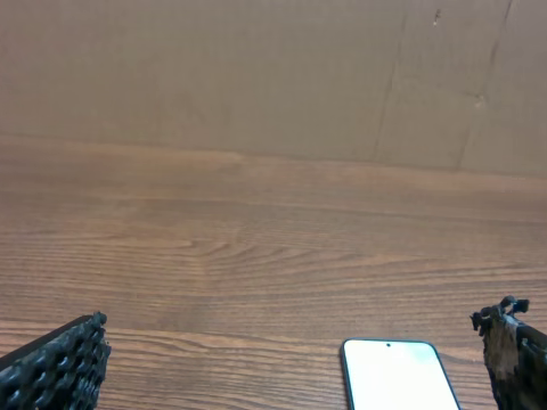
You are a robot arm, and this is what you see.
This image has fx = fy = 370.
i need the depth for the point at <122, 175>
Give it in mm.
522 millimetres

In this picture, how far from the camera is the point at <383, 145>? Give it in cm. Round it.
61 centimetres

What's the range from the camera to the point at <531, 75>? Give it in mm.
550 millimetres

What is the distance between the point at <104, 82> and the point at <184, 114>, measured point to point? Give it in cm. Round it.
13 centimetres

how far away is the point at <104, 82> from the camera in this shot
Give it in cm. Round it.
58 centimetres

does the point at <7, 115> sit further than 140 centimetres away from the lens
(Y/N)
N

